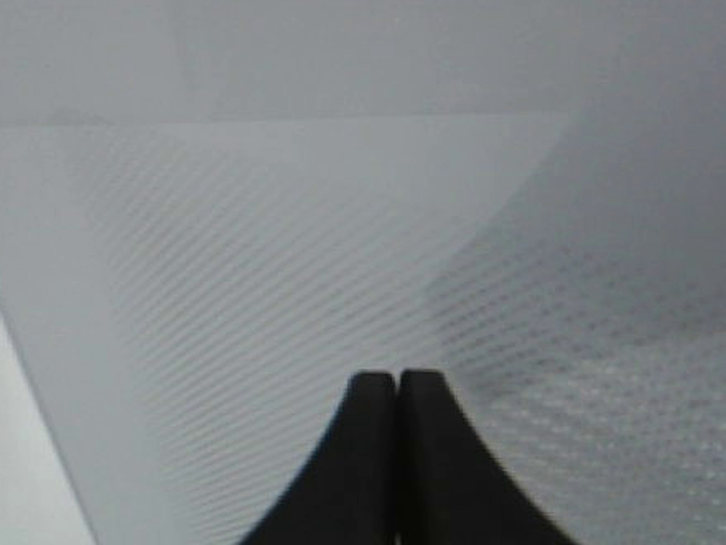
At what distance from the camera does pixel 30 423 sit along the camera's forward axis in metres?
0.401

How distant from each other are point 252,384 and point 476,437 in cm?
10.5

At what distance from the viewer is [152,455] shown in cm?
24.2

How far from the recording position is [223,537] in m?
0.245

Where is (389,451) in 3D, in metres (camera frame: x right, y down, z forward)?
(0.003, 0.021, 0.096)

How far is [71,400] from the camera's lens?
25.2cm

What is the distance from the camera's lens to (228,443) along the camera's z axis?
215 millimetres

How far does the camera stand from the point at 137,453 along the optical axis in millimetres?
247

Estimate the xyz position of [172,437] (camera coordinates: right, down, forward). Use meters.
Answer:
(-0.052, 0.045, 0.229)

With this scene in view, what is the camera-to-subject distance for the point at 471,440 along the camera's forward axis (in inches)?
3.79

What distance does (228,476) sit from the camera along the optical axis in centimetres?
22.4

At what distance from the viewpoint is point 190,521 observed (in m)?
0.252

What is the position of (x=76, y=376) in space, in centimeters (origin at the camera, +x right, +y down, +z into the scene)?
(-8.3, 3.0, 24.2)
